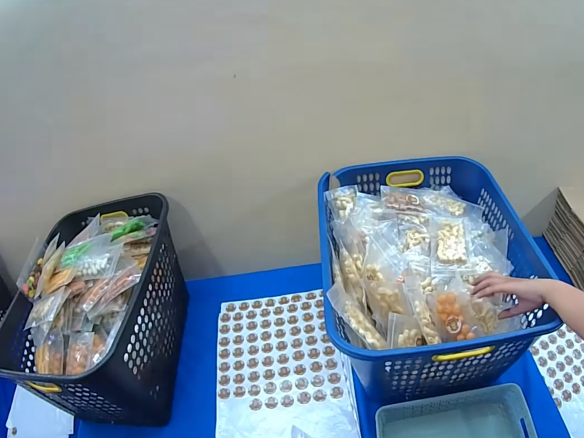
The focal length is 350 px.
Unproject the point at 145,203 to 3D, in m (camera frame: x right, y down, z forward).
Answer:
(-0.420, -0.053, 0.921)

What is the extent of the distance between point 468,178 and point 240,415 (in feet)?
2.732

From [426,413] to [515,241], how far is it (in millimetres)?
429

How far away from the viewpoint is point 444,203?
805 millimetres

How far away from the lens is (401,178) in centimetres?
87.3

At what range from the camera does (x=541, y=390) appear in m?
0.578

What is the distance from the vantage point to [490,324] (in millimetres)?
581

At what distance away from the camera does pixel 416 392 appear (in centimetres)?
60.6

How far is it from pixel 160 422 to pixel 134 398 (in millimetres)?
135

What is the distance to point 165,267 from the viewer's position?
80.2 cm

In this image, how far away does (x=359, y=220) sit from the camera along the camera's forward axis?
0.802m

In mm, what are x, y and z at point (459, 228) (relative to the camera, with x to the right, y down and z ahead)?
(381, 15, 719)

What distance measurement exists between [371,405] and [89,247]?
77.3cm

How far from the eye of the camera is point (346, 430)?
62.8 centimetres

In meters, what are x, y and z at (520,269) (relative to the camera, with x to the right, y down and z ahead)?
(0.493, 0.101, 0.622)

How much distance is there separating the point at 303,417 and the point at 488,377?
16.42 inches

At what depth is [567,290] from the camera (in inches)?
15.70
